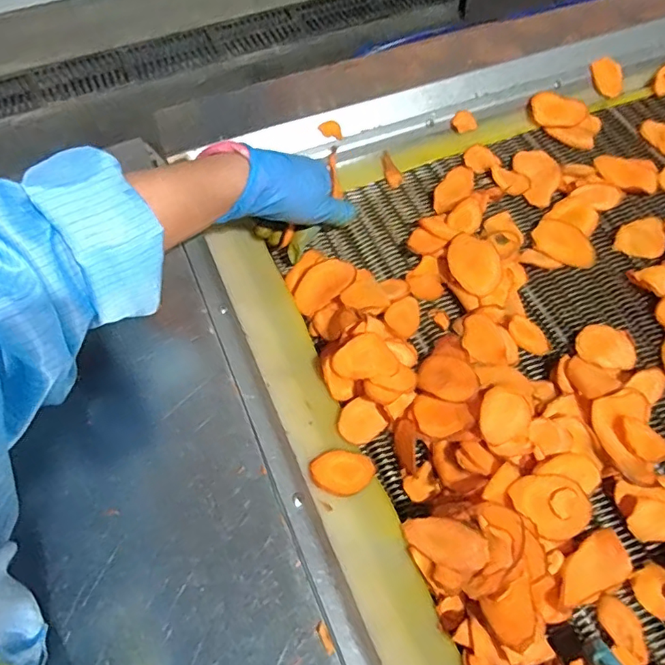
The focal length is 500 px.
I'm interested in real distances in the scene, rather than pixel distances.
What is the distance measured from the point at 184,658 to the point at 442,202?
0.437 metres

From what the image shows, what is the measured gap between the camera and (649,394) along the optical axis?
1.357 ft

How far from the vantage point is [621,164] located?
1.767 feet

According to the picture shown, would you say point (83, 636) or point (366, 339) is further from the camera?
point (366, 339)

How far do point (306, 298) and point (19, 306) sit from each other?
0.816 ft

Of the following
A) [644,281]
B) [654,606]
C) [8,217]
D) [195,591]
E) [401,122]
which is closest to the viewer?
[8,217]

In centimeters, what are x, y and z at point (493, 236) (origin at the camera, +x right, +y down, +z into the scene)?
(15.4, -9.1, 48.3)

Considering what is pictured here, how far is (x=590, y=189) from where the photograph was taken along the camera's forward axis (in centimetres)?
51.6

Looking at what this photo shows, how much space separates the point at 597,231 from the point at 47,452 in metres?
0.519

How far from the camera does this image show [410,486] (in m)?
0.397

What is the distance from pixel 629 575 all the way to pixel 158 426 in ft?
1.174

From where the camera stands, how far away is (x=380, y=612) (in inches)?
12.96

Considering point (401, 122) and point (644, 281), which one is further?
point (401, 122)

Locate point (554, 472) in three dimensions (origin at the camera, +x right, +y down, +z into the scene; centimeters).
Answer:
(16.7, 10.5, 37.9)

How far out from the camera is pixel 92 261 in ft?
1.031

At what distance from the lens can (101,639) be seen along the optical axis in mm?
304

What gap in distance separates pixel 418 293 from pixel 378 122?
0.198 m

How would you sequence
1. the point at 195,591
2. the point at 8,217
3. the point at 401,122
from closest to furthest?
the point at 8,217, the point at 195,591, the point at 401,122

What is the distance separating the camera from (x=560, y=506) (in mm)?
376

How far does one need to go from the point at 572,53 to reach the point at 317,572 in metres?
0.601

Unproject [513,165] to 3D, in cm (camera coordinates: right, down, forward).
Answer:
(19.2, -17.8, 53.6)

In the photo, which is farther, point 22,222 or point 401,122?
point 401,122

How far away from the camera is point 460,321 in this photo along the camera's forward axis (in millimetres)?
454
